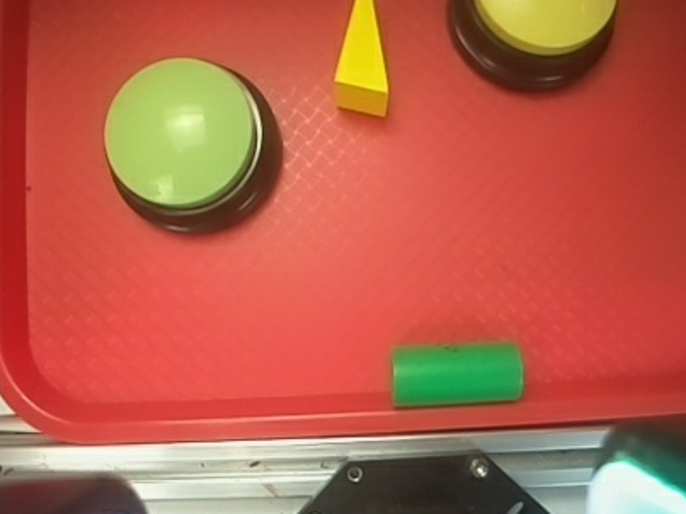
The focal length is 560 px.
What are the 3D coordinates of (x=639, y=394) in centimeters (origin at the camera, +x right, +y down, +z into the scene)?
(14.8, 6.8, 26.6)

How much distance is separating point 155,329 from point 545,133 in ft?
0.738

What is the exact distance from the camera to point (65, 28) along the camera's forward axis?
31.1cm

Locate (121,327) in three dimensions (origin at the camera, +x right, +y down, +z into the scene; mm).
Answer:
(-112, 35, 286)

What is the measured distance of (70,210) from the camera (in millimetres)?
296

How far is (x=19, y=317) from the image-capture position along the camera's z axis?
286mm

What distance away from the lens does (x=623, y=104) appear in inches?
11.60

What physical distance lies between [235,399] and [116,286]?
8.4cm

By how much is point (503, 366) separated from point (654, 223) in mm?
116

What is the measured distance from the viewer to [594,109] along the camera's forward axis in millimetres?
295

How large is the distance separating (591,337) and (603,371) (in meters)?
0.019

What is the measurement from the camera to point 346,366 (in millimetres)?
280

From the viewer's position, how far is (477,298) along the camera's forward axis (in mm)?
283

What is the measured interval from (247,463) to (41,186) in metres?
0.179

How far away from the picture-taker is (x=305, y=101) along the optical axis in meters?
0.300

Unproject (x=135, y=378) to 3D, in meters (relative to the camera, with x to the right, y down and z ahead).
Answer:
(-0.105, 0.061, 0.282)

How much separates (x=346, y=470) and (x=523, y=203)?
0.161m

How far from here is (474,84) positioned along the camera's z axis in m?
0.298
